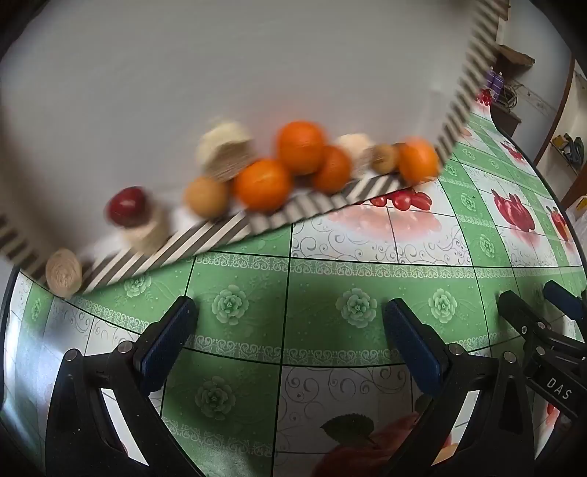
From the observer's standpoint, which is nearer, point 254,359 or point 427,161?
point 254,359

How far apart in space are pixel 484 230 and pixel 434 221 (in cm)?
6.2

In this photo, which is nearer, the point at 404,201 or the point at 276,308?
the point at 276,308

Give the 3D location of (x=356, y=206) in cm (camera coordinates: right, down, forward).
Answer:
(4.7, -2.4, 15.8)

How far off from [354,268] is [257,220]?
0.07 m

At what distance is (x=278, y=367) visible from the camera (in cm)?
9.7

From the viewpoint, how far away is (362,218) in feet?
0.50

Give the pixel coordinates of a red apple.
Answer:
(127, 206)

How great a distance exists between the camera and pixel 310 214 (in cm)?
14.8

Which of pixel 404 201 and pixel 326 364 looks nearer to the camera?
pixel 326 364

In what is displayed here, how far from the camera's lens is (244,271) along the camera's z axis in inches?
5.05

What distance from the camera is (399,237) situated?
0.468ft

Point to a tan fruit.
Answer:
[206,196]

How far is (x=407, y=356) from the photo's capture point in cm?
8.0

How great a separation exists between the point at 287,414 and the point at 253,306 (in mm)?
60

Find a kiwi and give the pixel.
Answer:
[385,158]

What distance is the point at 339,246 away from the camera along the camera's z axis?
138mm

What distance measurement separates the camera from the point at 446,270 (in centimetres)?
12.8

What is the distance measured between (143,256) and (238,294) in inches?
2.59

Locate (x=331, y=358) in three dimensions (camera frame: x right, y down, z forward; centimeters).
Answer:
(2.0, 5.9, 10.0)
